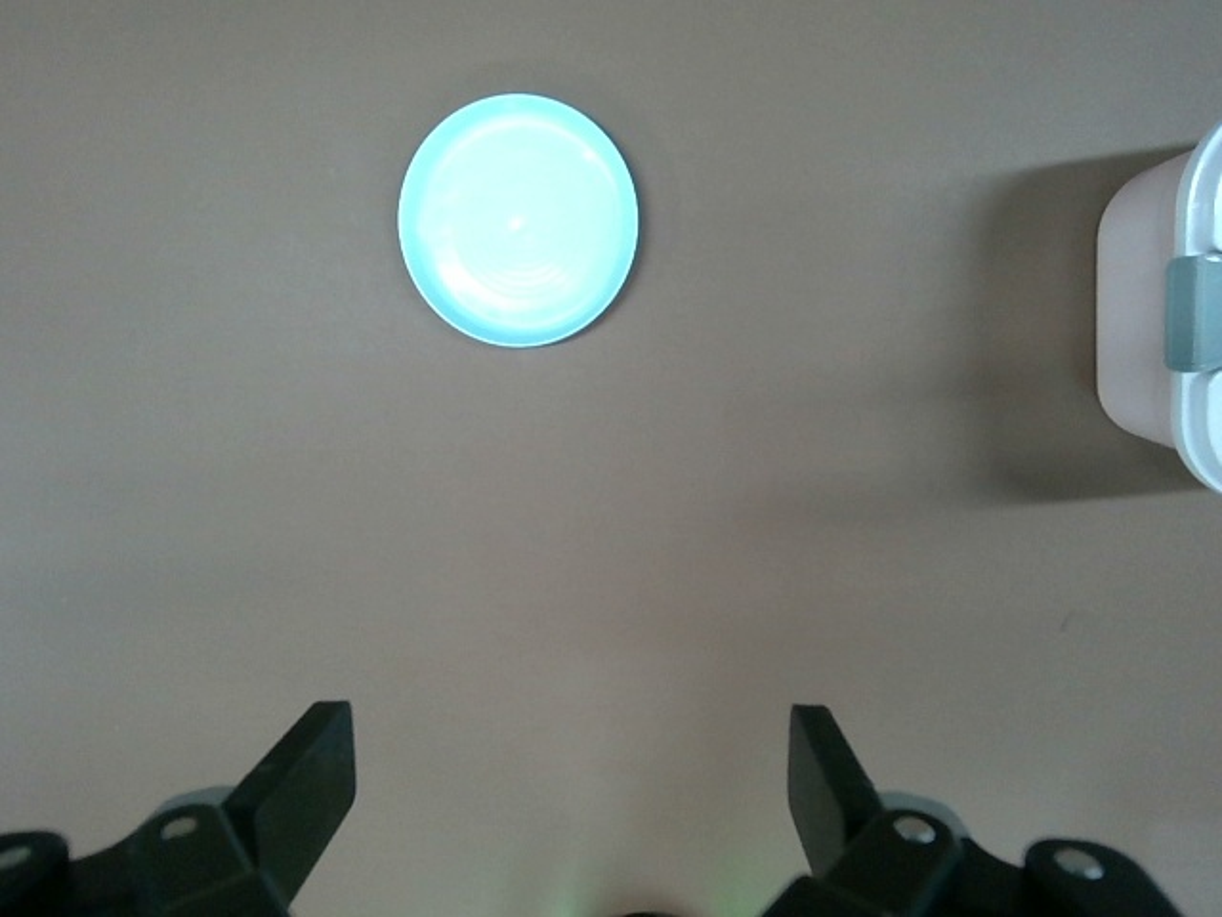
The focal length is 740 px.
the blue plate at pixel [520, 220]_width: 18.4 centimeters
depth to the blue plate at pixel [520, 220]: 57.5 centimeters
